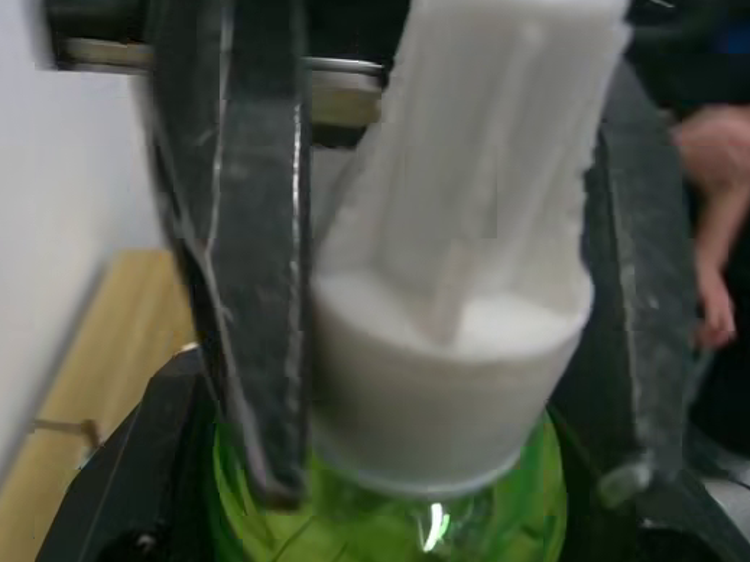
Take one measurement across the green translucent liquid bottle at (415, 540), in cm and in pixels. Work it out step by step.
Actual size ~ 3.8 cm
Edge pixels: (216, 552), (563, 532)
Apparent size = sqrt((563 - 216)**2 + (552 - 532)**2) = 348 px
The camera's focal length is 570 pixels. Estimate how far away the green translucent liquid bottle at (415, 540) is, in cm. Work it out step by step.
Depth = focal length * actual size / apparent size = 570 * 3.8 / 348 = 6.2 cm
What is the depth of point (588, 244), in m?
0.060
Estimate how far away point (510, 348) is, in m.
0.052
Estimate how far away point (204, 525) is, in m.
0.065
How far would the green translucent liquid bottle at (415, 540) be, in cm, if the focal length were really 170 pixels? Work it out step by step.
Depth = focal length * actual size / apparent size = 170 * 3.8 / 348 = 1.9 cm
